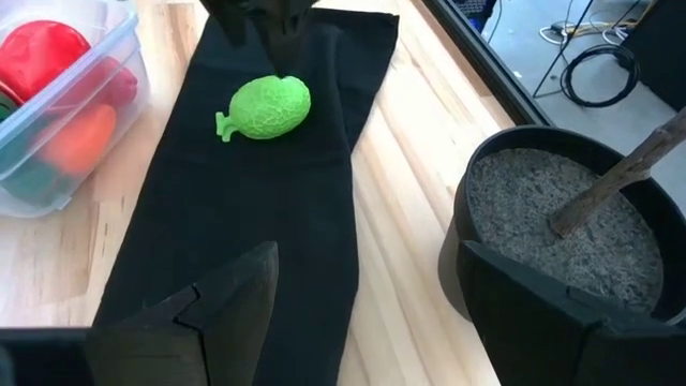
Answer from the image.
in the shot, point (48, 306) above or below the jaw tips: Below.
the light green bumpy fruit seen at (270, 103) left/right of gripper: Left.
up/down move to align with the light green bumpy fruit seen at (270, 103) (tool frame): 2.7 cm up.
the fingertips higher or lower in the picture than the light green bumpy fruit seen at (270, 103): Lower.
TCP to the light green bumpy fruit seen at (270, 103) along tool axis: 19.3 cm.
